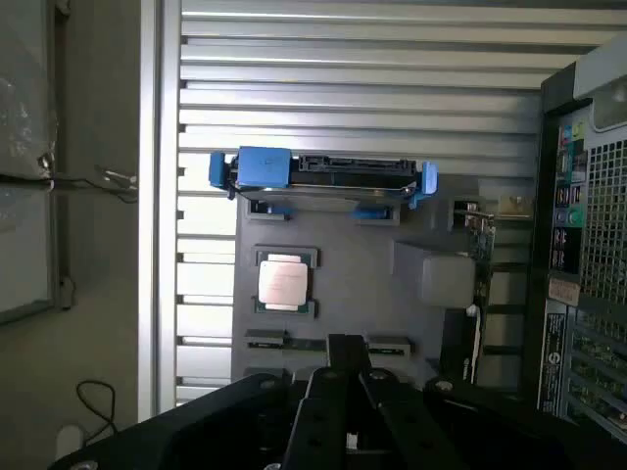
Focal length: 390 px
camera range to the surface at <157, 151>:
36.3 cm.
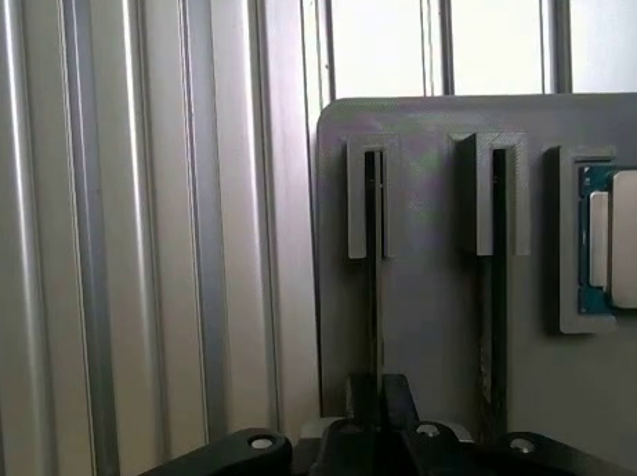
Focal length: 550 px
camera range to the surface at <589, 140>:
17.1 cm.
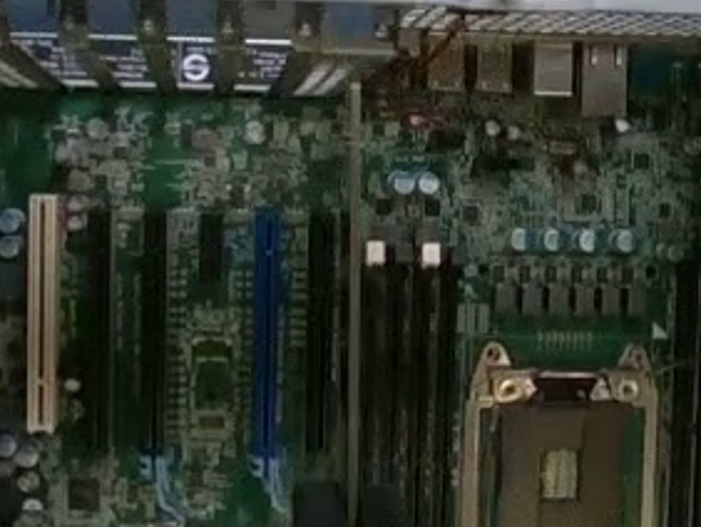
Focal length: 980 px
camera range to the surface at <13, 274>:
35.0 cm.
